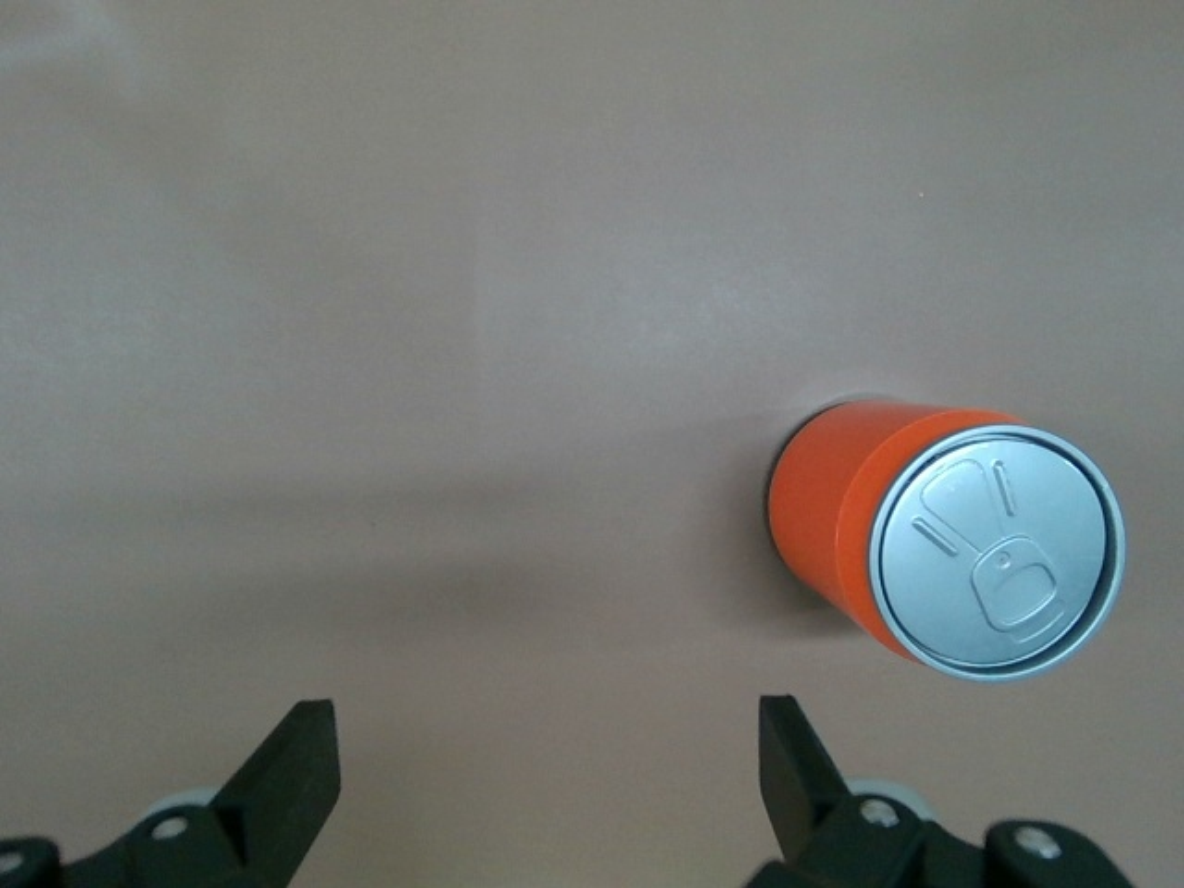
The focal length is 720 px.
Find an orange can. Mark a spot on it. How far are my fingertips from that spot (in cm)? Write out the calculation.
Where the fingertips would meet: at (549, 707), depth ≈ 16.4 cm
Orange can: at (955, 528), depth ≈ 45.1 cm
Ahead = object depth - fingertip depth = 45.1 - 16.4 = 28.7 cm
Right of the fingertips ≈ 23.8 cm
Down from the fingertips ≈ -0.8 cm
Total distance = √(ahead² + right² + down²) = √(28.7² + 23.8² + (-0.8)²) = 37.3 cm
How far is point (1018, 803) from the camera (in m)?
0.680
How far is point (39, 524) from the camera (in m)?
0.622
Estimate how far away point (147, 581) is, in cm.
63.0
